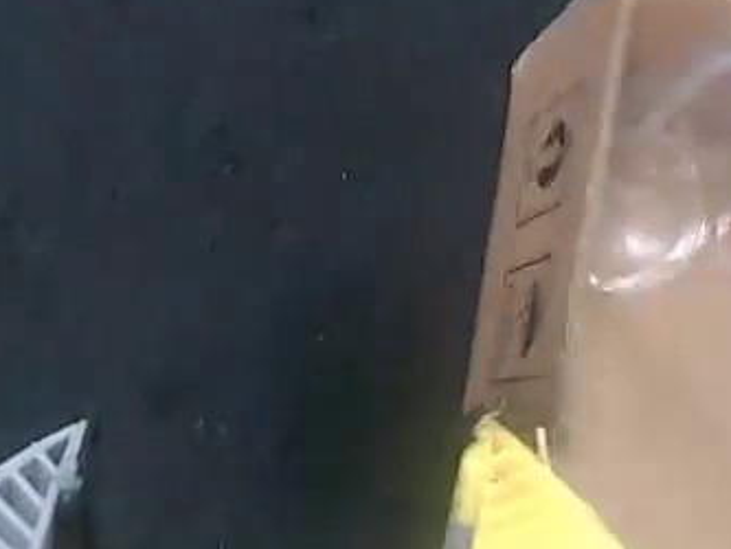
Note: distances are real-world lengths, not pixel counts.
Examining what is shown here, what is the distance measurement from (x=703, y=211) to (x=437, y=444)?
78 mm

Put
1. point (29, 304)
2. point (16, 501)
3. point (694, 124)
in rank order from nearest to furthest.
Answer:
point (16, 501)
point (29, 304)
point (694, 124)

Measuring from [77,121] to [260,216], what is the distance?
4.2 centimetres

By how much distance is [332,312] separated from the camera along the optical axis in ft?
0.67

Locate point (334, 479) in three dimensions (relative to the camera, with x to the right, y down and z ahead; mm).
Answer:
(-6, 41, 201)

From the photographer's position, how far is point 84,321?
0.19 metres

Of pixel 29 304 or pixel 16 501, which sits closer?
pixel 16 501

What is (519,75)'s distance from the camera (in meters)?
0.22

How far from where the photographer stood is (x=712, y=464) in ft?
0.73

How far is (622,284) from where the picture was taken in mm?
226

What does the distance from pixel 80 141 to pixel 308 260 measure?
0.172ft

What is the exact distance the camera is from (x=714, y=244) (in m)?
0.23

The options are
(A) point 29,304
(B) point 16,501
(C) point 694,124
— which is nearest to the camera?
(B) point 16,501

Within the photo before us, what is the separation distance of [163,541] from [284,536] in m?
0.02

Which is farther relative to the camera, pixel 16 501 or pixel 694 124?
pixel 694 124

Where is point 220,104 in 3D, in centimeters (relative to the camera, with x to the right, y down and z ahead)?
(-3.0, -3.5, 20.6)

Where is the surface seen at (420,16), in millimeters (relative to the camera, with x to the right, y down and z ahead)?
(11, -55, 219)

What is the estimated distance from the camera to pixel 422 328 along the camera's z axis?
0.21m

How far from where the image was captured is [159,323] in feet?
0.64

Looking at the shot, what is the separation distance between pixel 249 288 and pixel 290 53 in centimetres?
5.1

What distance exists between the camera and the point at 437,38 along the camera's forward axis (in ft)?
0.72

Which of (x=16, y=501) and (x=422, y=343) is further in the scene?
(x=422, y=343)

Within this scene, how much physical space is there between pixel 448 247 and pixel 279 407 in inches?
1.92
